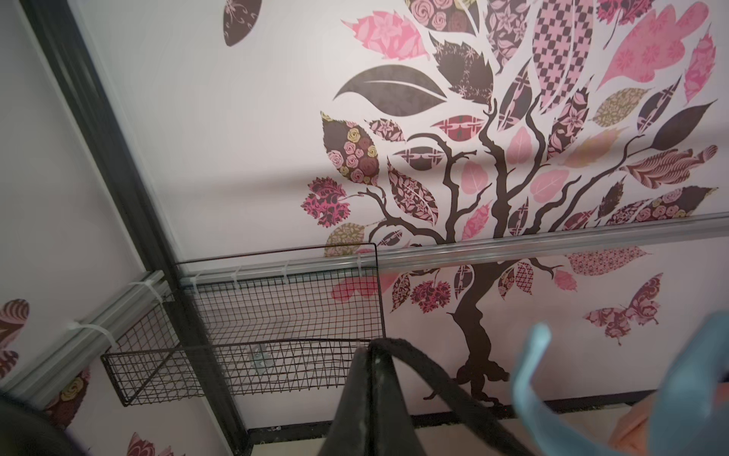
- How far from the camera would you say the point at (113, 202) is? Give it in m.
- approximately 0.372 m
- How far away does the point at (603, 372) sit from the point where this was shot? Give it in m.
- approximately 0.631 m
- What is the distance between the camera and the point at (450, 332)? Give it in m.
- approximately 0.569 m
